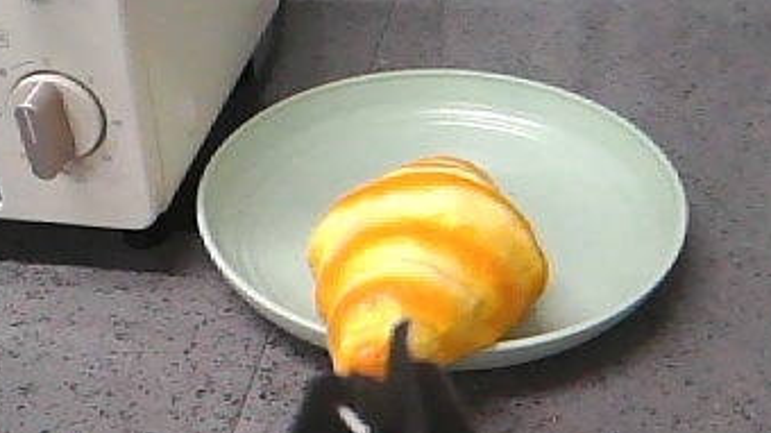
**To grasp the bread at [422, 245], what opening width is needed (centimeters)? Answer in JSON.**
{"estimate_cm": 7.6}

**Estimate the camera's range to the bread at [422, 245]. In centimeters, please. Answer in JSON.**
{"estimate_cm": 35.9}

